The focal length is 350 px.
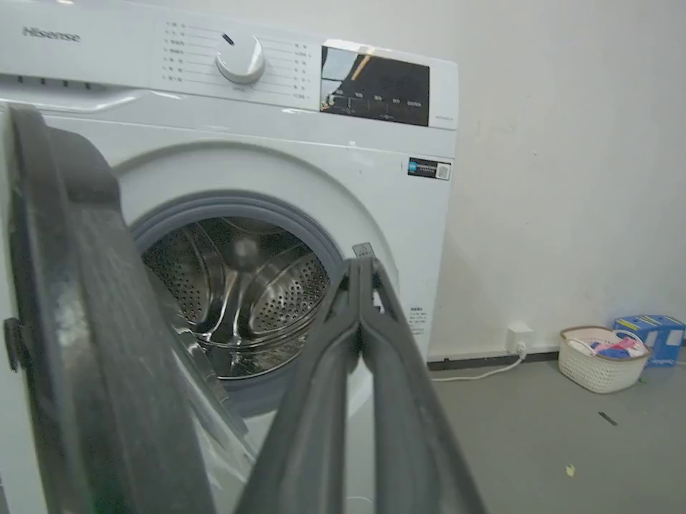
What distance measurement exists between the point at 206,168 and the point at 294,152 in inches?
4.43

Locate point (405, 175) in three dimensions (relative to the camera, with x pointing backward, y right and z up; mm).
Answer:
(-481, 85, 113)

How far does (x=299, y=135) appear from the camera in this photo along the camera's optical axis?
0.44m

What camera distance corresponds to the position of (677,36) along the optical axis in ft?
3.54

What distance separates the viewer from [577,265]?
126.3 centimetres

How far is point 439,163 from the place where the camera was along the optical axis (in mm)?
486

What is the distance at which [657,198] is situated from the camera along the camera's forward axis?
1251mm

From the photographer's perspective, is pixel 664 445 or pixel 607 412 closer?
pixel 664 445

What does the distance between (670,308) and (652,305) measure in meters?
0.12

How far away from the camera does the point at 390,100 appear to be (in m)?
0.46

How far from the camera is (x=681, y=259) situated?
1368mm

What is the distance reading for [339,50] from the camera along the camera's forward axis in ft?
1.43

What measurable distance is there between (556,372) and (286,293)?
1.10 meters

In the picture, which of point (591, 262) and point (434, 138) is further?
point (591, 262)

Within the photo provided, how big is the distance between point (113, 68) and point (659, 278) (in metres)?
1.91

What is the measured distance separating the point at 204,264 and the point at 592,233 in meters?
1.33

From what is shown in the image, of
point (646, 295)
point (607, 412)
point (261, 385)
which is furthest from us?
point (646, 295)

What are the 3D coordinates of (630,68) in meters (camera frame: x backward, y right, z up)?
(-1.081, 0.988, 0.651)

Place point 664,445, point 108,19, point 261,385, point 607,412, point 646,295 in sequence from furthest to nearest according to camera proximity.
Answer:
point 646,295 → point 607,412 → point 664,445 → point 261,385 → point 108,19

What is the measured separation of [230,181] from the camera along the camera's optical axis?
45.7 centimetres

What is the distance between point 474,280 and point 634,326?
2.457 feet

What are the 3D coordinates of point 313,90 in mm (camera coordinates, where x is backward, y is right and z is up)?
(-438, -39, 212)

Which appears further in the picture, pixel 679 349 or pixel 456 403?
pixel 679 349
